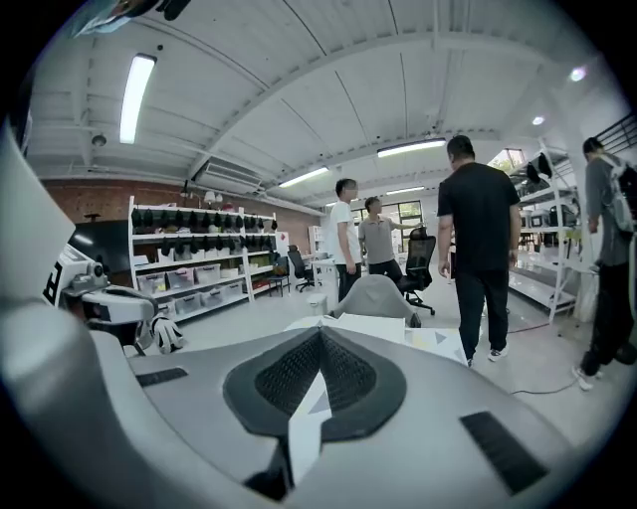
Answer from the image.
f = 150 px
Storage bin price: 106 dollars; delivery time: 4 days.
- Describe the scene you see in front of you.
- I see a bright indoor workspace with a white ceiling, long ceiling lights and a pale floor, viewed through a wide fisheye lens. Four people are standing around the room, with white shelving units on both sides and some office chairs. Smooth grey surfaces and a dark textured piece fill the foreground.
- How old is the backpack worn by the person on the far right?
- I can't tell the backpack's age from this photo.
- Tell me the depth offset from the point at [368, 323] to pixel [374, 182]. Roughly is fine.
- 3.8m
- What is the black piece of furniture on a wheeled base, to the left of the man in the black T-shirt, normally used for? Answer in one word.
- Sitting
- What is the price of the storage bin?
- The storage bin costs 106 dollars.
